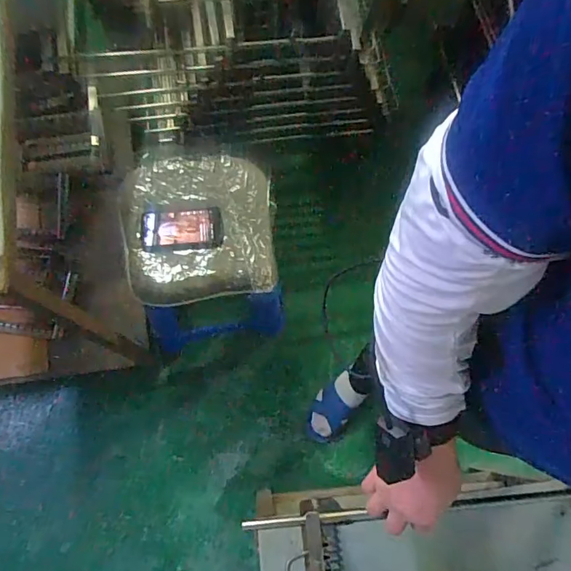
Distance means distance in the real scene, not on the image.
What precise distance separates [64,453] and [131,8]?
4.179 ft

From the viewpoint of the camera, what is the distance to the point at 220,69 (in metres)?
1.049

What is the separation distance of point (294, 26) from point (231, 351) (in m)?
0.769

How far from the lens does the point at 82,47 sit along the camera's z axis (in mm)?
1431

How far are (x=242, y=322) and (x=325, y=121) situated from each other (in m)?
0.579

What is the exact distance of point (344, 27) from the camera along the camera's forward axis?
98.3 cm

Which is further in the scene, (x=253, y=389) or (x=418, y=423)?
(x=253, y=389)

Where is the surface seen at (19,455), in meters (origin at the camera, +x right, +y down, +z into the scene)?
(-0.713, 0.456, 1.183)

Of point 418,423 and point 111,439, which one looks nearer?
point 418,423

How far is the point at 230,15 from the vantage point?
0.960 meters

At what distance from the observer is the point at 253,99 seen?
1.146m

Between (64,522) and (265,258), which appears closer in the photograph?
(265,258)

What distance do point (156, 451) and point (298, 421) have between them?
38.1cm

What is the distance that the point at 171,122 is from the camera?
3.873 ft

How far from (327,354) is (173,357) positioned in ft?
1.350

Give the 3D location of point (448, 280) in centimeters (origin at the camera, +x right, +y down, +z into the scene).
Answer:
(10.2, -0.3, 29.5)

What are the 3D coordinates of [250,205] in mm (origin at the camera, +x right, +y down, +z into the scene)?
(-72, -164, 959)

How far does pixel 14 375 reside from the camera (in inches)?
45.31

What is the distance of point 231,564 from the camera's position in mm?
1119

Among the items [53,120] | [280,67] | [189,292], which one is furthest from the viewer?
[53,120]

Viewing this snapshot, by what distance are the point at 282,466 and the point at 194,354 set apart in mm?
378

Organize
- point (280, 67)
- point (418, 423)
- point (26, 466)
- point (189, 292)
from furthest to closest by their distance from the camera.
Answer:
point (26, 466), point (280, 67), point (189, 292), point (418, 423)

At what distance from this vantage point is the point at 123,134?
136.3 cm
